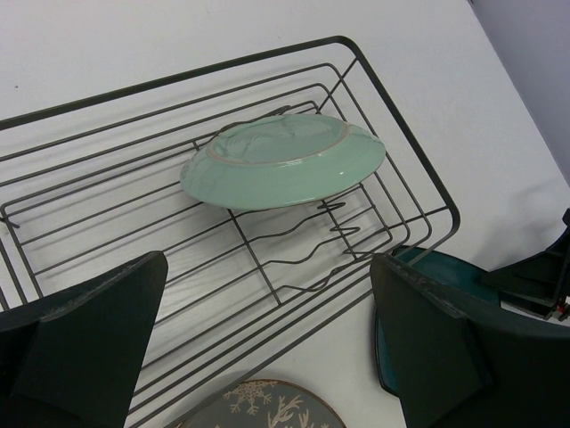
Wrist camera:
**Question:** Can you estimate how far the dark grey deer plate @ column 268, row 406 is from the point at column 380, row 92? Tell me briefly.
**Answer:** It comes to 350 mm.

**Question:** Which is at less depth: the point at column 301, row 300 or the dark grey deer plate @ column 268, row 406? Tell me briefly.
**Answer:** The closer one is the dark grey deer plate @ column 268, row 406.

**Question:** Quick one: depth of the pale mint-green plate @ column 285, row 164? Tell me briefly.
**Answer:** Looks like 270 mm.

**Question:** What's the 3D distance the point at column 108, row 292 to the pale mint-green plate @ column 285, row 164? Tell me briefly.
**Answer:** My estimate is 189 mm.

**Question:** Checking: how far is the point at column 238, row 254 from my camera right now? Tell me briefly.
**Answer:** Its depth is about 388 mm.

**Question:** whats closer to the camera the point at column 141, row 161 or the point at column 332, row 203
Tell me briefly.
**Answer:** The point at column 141, row 161, by the look of it.

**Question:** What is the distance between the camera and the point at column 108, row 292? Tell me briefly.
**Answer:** The point at column 108, row 292 sits about 101 mm away.

